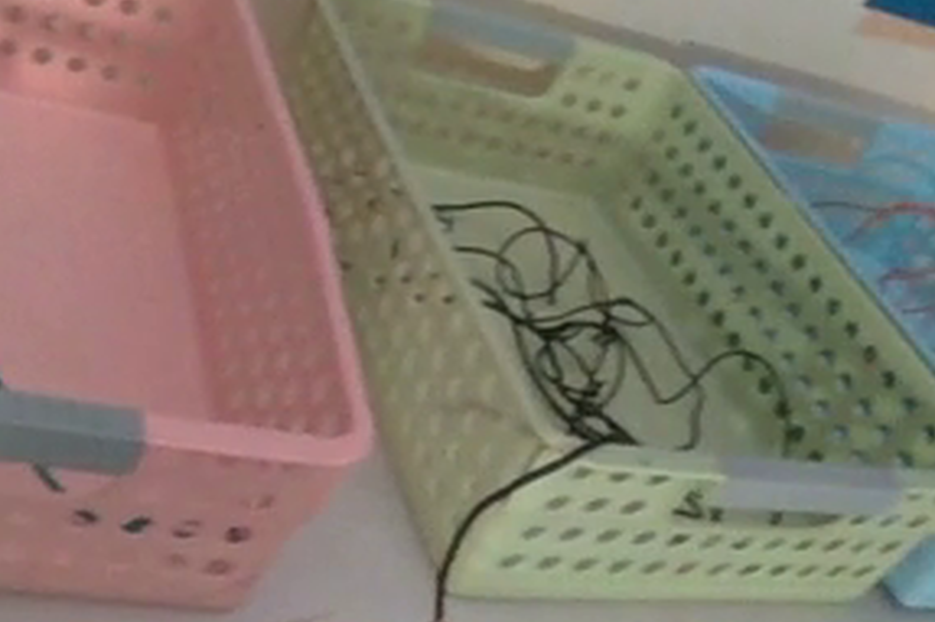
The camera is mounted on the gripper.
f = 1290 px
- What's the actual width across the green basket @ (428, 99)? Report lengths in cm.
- Approximately 29.8cm.
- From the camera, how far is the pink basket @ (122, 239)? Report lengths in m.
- Depth: 0.497m.
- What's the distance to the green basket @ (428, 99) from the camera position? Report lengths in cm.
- It's roughly 60.8cm from the lens.
